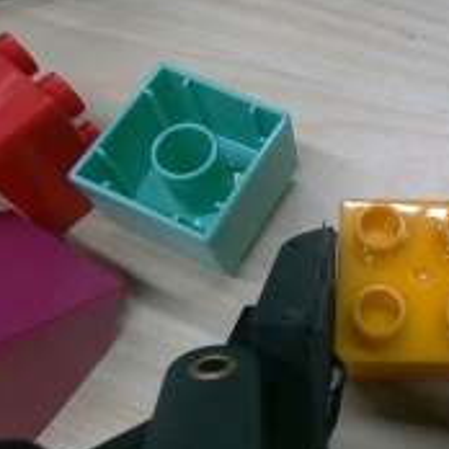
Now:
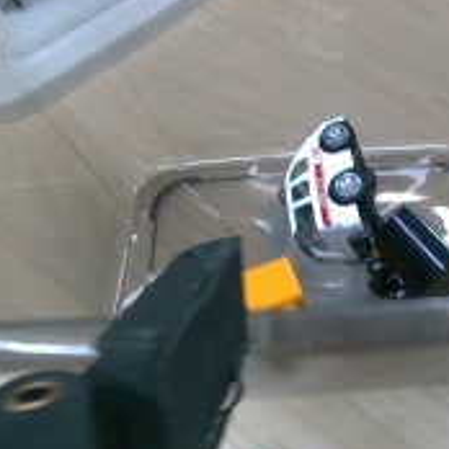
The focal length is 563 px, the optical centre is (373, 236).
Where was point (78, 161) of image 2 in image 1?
out of view
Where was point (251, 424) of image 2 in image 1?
out of view
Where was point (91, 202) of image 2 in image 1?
out of view
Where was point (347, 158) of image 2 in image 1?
out of view
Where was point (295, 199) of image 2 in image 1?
out of view
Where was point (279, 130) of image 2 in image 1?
out of view
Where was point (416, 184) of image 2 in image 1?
out of view
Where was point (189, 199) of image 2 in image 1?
out of view
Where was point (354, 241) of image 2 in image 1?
out of view
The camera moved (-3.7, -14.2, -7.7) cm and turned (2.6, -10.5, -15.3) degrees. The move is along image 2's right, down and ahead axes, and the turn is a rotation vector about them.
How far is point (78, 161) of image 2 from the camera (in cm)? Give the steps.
Match in image 1: out of view, so can't triangulate
Depth ≈ 25.4 cm
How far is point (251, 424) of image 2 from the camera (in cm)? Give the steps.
Match in image 1: out of view, so can't triangulate
Depth ≈ 23.9 cm
